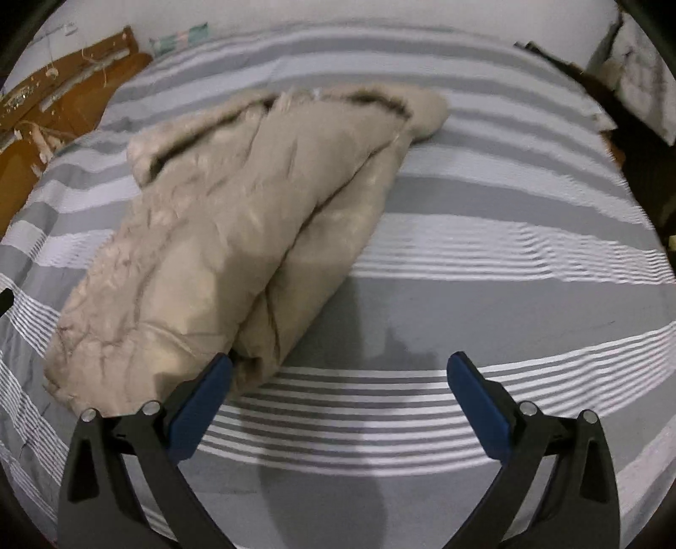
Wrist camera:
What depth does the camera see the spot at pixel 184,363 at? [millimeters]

127 mm.

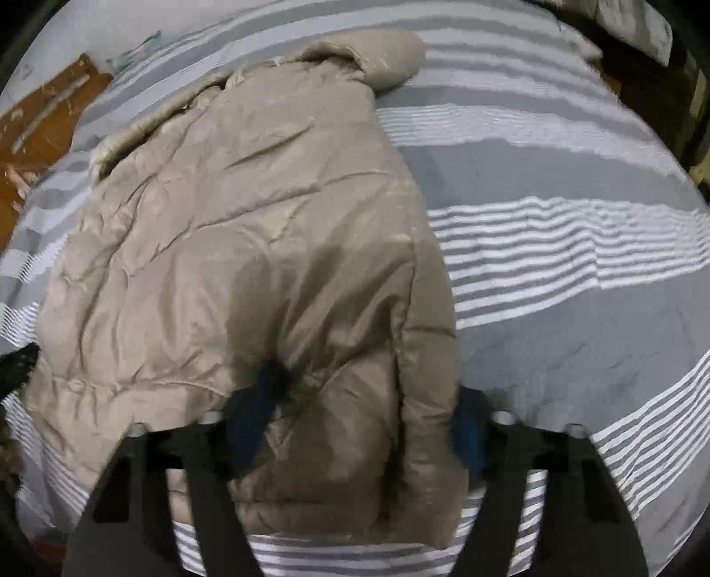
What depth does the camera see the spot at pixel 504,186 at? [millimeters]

188 mm.

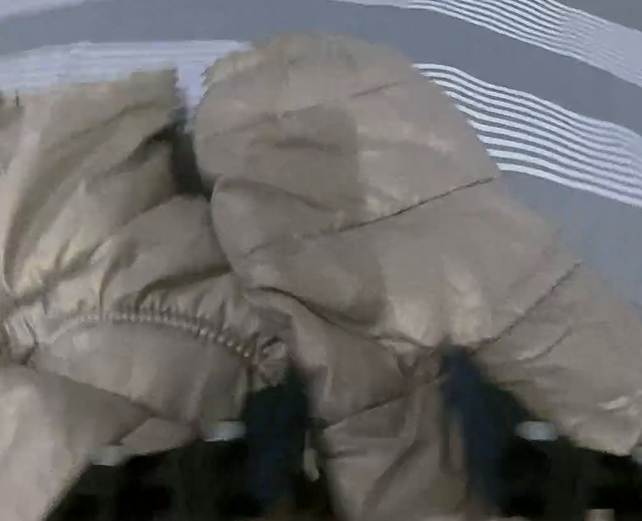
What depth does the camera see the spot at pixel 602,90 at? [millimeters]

282 mm.

